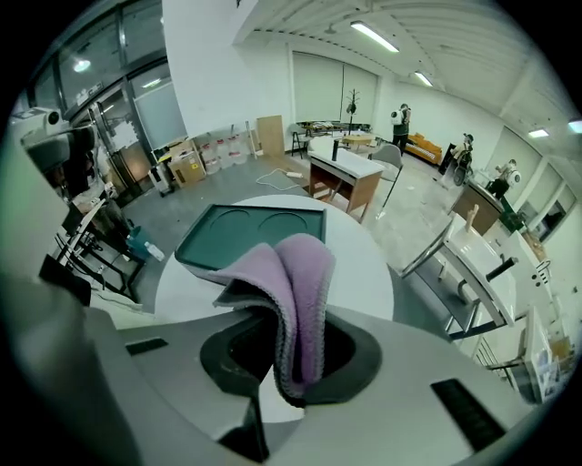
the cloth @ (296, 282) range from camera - 89 mm
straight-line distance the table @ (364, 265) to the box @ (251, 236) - 212 mm
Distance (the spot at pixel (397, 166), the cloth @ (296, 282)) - 2271 mm
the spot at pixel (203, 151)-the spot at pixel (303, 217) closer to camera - the spot at pixel (303, 217)
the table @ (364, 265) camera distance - 242 mm
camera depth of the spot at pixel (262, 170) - 2074 mm
